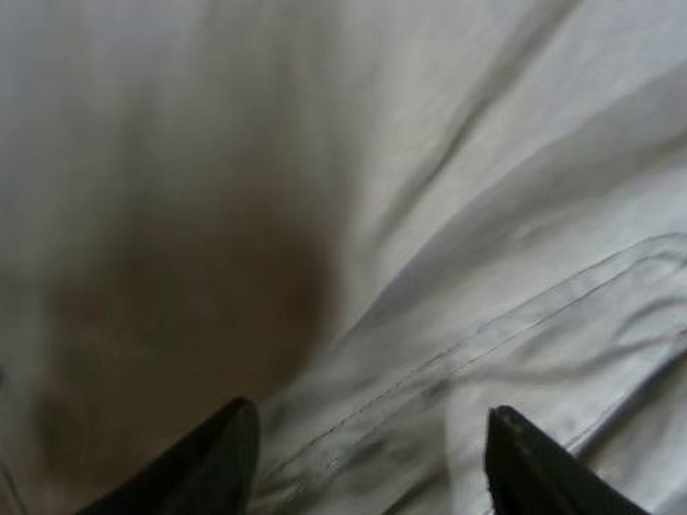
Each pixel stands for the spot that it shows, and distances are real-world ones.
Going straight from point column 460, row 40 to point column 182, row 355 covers 0.108 m.
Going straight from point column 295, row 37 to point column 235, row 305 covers 0.068 m.
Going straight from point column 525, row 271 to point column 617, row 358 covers 0.043 m.
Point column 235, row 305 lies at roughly 0.121 m from the camera.
